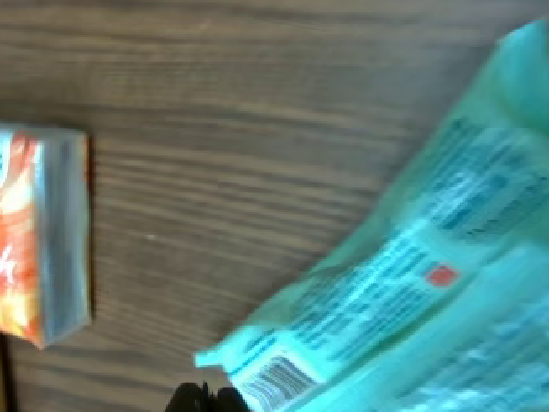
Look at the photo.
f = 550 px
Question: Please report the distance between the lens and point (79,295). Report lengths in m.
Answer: 0.196 metres

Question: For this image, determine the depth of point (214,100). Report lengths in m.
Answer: 0.164 metres

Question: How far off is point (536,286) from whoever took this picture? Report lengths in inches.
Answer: 4.8 inches

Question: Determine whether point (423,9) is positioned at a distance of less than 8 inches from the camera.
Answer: Yes

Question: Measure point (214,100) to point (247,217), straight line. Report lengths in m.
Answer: 0.037 metres

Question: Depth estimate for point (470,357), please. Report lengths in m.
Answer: 0.130 metres

